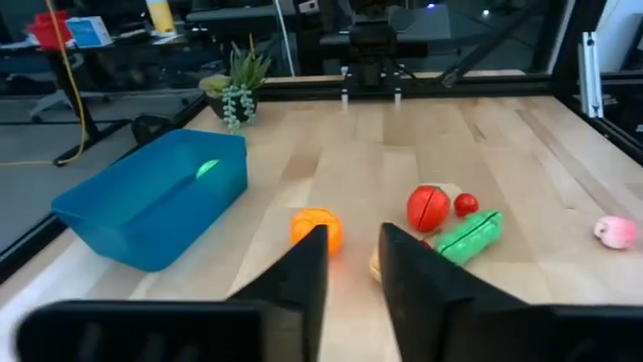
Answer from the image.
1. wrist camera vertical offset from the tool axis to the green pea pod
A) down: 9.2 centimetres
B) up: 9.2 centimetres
A
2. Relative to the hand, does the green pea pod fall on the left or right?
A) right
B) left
A
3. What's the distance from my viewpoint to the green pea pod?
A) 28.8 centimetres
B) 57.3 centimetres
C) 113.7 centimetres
A
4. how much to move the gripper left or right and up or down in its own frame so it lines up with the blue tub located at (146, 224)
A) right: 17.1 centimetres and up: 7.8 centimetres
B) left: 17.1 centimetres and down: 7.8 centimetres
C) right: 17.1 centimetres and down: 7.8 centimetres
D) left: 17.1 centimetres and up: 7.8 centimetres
B
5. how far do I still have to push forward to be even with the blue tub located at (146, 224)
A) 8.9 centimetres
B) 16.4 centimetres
B
